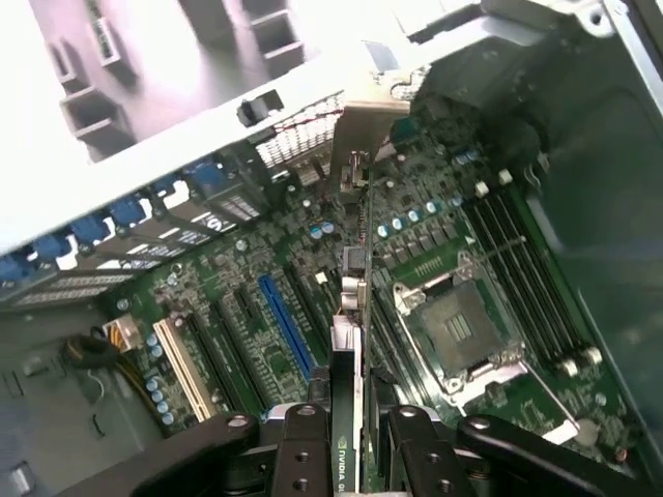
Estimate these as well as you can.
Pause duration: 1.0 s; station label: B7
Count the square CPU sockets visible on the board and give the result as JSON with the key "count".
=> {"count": 1}
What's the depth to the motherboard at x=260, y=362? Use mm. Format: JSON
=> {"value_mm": 307}
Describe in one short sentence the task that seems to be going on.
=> A gripper is holding a graphics card over an open computer, seemingly to install or remove it.
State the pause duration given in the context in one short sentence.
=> The pause duration is 1.0 s.
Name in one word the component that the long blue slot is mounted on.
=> Motherboard
